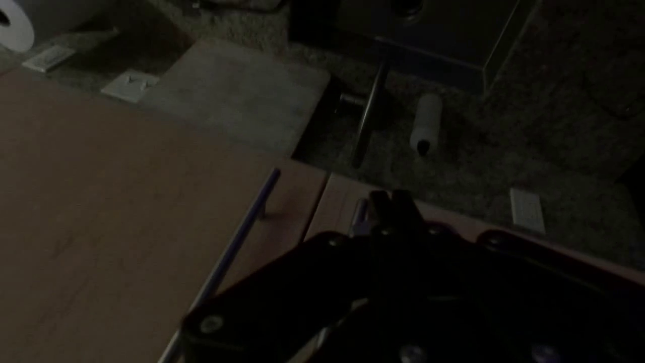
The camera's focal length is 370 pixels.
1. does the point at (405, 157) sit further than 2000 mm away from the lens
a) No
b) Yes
a) No
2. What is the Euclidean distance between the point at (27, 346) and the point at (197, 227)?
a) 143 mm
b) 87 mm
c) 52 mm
a) 143 mm
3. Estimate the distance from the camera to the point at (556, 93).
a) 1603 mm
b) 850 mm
b) 850 mm
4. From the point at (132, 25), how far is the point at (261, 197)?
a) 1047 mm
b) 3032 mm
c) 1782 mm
a) 1047 mm
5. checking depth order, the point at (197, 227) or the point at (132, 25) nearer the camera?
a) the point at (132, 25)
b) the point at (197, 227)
b) the point at (197, 227)
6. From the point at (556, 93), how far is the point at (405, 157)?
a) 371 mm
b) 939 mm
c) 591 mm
a) 371 mm
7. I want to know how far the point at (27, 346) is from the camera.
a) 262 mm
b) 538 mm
a) 262 mm
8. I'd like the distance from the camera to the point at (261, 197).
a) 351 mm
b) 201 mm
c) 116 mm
a) 351 mm
